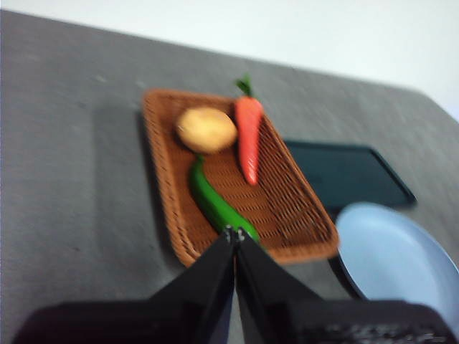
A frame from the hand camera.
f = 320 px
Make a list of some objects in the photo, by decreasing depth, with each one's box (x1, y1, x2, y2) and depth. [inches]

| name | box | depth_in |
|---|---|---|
| dark green tray | [285, 140, 416, 211] | 22.3 |
| red carrot | [235, 75, 263, 185] | 19.1 |
| light blue plate | [336, 203, 459, 338] | 18.6 |
| yellow potato | [176, 108, 237, 154] | 16.9 |
| brown basket | [143, 90, 339, 266] | 16.2 |
| green cucumber | [189, 155, 260, 242] | 14.4 |

